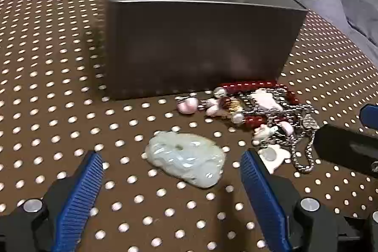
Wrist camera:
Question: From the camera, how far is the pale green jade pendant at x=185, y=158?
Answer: about 0.134 m

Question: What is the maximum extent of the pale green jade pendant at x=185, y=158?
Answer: about 0.043 m

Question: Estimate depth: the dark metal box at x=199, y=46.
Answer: about 0.157 m

